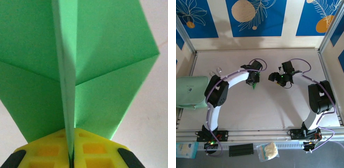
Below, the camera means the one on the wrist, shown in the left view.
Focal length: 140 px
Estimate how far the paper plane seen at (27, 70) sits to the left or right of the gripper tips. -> Left 30 mm.
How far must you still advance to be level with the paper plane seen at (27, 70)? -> 19 mm.
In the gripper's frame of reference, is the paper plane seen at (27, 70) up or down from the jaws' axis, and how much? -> Up 40 mm.
